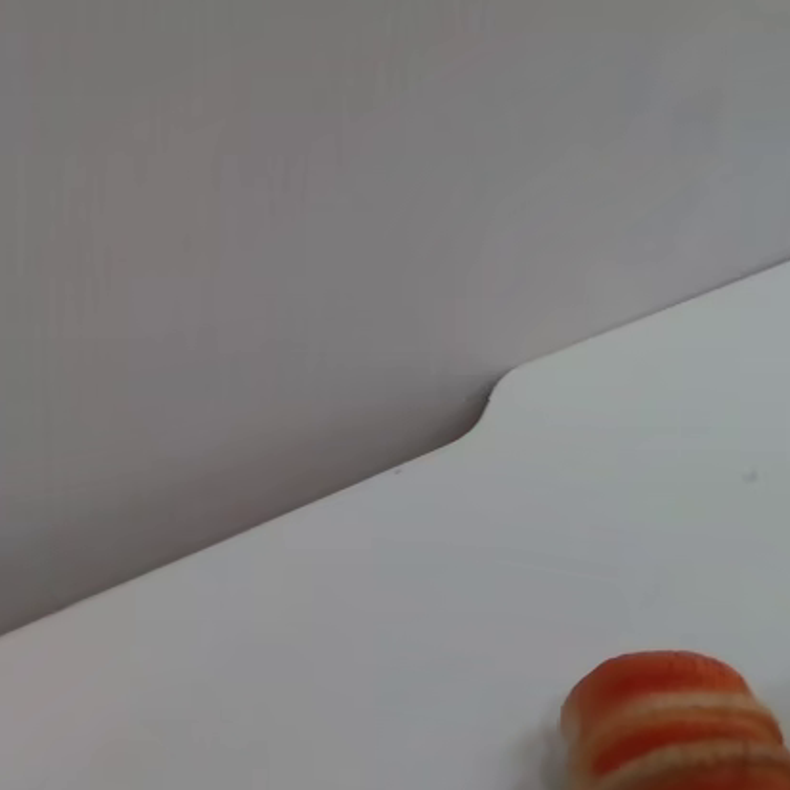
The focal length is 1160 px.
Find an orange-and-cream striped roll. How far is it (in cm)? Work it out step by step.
Pixel: (676, 746)
Edges: (567, 739), (781, 739)
Size in pixels = 781 − 567 = 214 px
Physical size ≈ 5.5 cm
Depth = focal length × physical size ÷ size in pixels = 1160 × 5.5 ÷ 214 = 29.8 cm
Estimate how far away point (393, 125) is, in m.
0.365
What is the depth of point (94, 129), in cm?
29.8
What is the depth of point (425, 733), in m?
0.331
